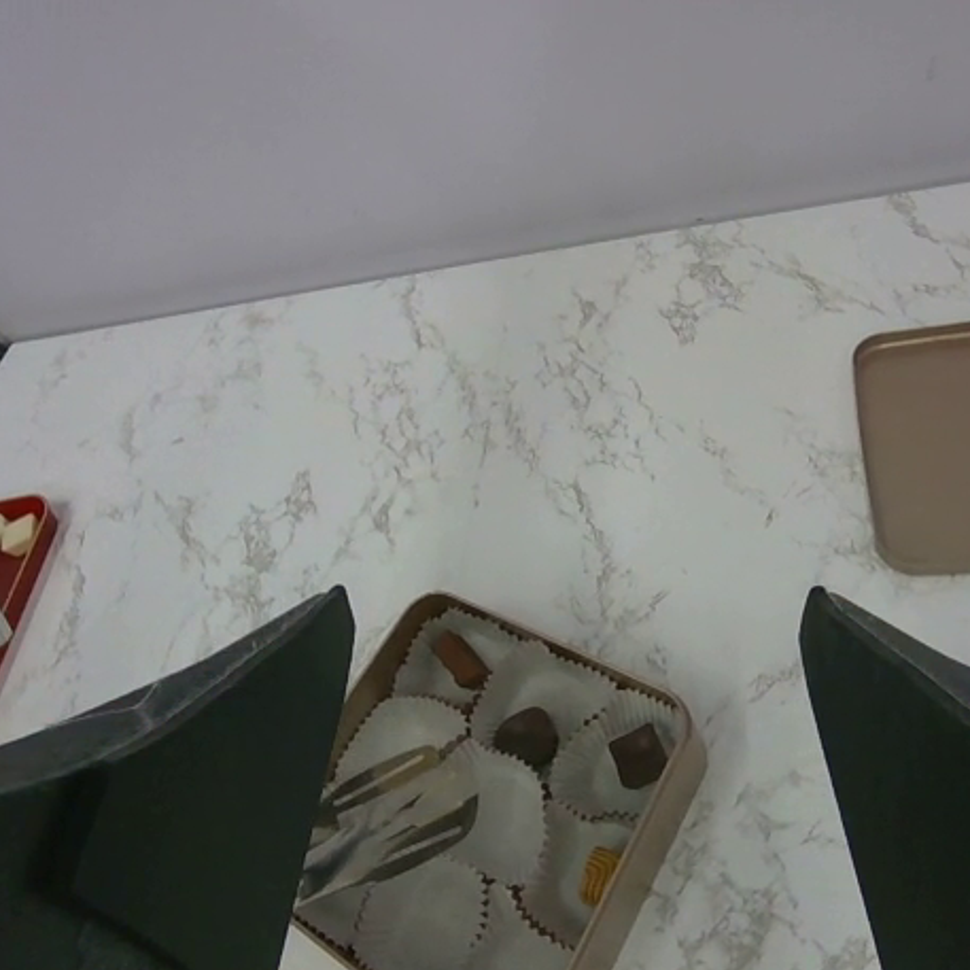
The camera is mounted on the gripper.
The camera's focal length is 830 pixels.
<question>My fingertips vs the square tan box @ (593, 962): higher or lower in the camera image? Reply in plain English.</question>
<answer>The fingertips are higher in the camera image.</answer>
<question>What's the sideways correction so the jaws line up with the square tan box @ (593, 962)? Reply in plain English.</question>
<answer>Best guess: 0.7 centimeters right.</answer>
